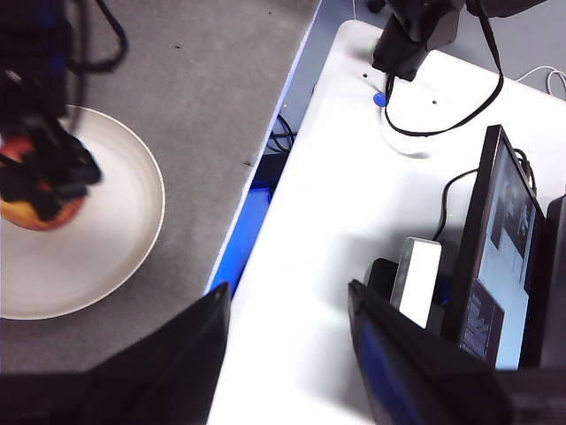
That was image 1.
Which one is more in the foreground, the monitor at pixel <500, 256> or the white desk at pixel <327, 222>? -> the monitor
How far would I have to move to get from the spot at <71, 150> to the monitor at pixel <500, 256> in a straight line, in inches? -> 13.7 in
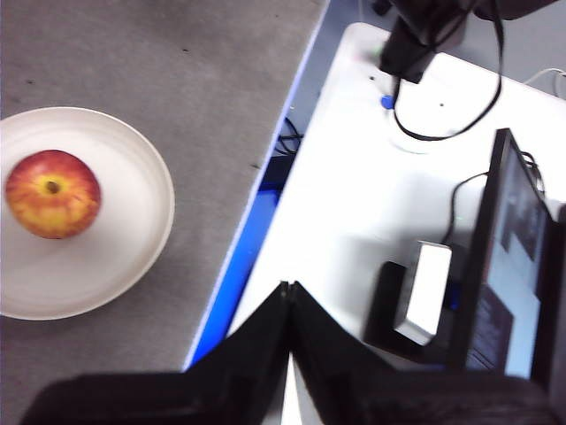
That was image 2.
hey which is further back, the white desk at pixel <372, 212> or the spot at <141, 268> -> the white desk at pixel <372, 212>
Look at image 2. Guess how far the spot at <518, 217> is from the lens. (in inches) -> 13.9 in
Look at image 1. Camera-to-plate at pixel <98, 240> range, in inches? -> 14.6 in
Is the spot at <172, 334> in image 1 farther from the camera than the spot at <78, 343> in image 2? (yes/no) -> no
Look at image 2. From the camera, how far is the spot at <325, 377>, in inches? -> 2.9 in
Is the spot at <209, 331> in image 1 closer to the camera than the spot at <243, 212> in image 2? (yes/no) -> yes
